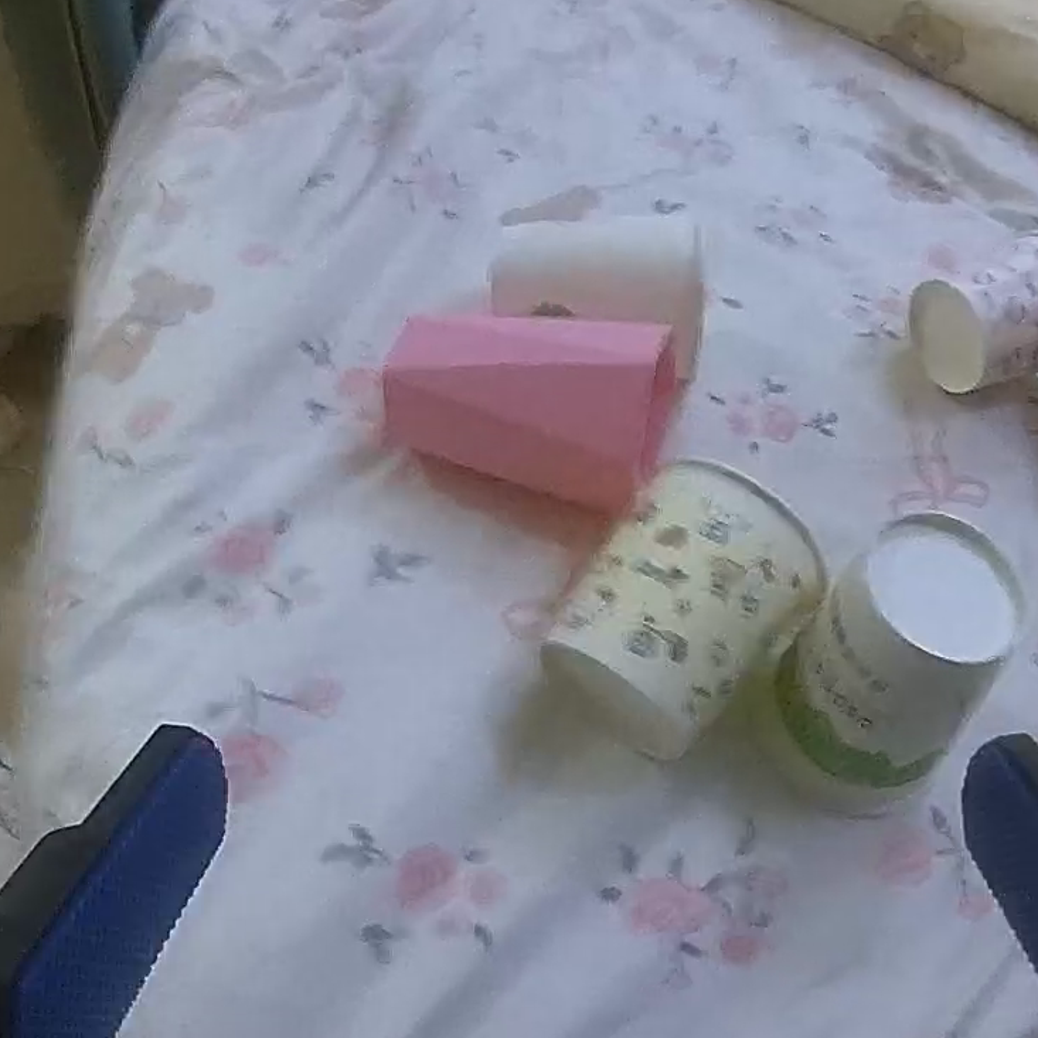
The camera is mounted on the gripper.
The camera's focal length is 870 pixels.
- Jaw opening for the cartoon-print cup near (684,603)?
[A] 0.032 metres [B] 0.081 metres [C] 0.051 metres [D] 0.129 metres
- [B] 0.081 metres
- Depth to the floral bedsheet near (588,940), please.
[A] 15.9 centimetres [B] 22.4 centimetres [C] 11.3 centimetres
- [B] 22.4 centimetres
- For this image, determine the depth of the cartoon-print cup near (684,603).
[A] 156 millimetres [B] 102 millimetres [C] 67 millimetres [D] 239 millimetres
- [D] 239 millimetres
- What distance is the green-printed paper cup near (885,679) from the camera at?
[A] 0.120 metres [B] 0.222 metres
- [B] 0.222 metres
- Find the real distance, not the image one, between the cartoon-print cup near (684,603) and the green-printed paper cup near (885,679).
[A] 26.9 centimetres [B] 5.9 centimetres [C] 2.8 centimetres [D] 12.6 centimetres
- [B] 5.9 centimetres
